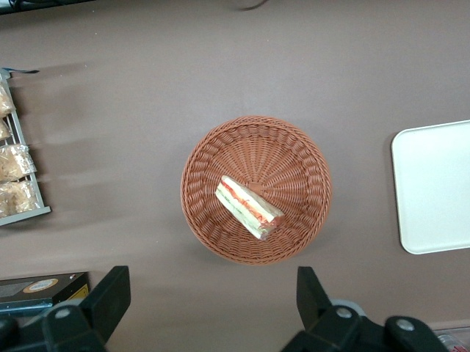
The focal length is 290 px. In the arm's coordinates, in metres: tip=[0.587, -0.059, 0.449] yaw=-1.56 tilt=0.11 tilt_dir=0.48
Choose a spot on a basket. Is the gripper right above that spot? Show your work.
Basket: pixel (263, 152)
Spot straight below the gripper: (239, 194)
Gap right in the image ~ 0.047 m
Gap up in the image ~ 0.081 m
Image right, in the arm's axes = (cos(yaw), sin(yaw)) = (cos(-1.56), sin(-1.56)) = (0.011, -1.000)
Image up, in the arm's axes = (-sin(yaw), cos(yaw)) = (1.000, 0.011)
Move = gap right * image right + gap up * image up = 0.047 * (0.011, -1.000) + 0.081 * (1.000, 0.011) = (0.082, -0.046) m
Goal = tip + move = (0.587, -0.059) + (0.082, -0.046) = (0.669, -0.105) m
Distance to move = sqrt(0.082**2 + (-0.046)**2) = 0.094 m
Lined up (within 0.02 m)? 0.094 >= 0.02, so no
